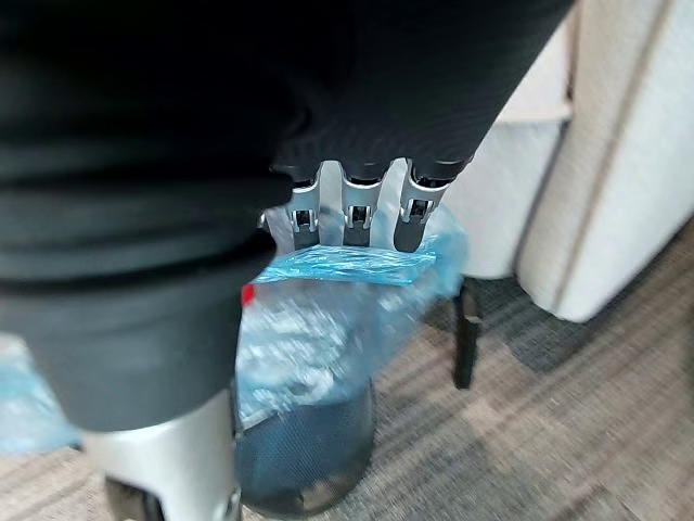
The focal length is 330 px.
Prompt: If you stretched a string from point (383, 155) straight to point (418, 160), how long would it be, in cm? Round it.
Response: Roughly 1 cm.

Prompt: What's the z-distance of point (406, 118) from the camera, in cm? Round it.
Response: Estimated at 7 cm.

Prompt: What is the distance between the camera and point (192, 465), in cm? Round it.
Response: Looks like 6 cm.

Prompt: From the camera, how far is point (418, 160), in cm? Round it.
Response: The camera is 8 cm from point (418, 160).

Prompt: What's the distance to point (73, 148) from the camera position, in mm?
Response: It's roughly 40 mm from the lens.

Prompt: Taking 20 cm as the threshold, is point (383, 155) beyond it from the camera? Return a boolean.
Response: False

